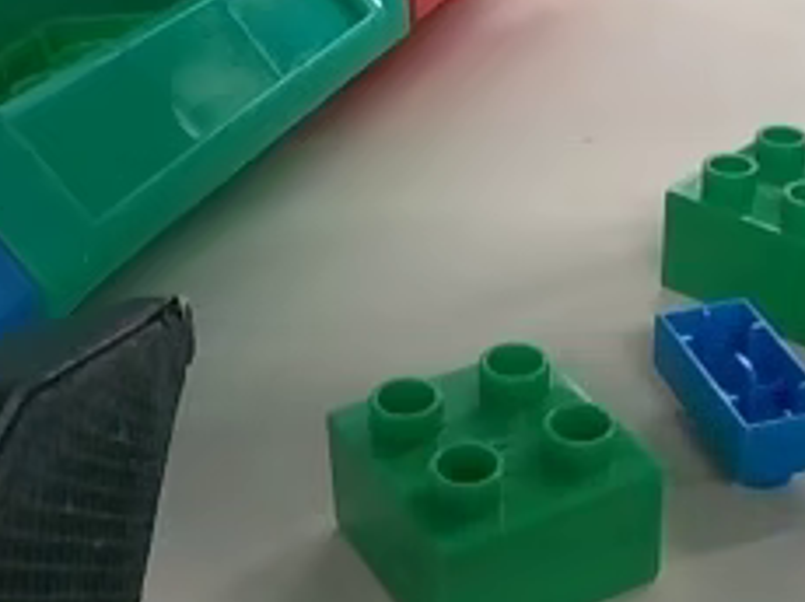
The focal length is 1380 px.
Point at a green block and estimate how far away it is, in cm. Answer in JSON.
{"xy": [498, 498], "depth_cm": 16.4}
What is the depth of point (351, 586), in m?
0.180
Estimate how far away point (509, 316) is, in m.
0.238
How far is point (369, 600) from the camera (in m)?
0.177
